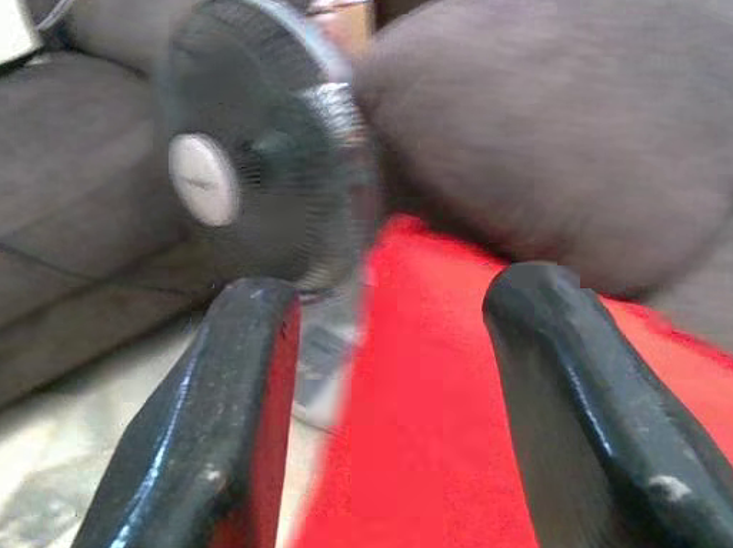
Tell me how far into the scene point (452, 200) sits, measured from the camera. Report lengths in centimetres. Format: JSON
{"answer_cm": 39.0}
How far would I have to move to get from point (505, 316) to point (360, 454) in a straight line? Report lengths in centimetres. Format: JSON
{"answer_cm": 30.4}
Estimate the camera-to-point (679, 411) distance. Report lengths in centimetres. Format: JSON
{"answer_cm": 6.3}
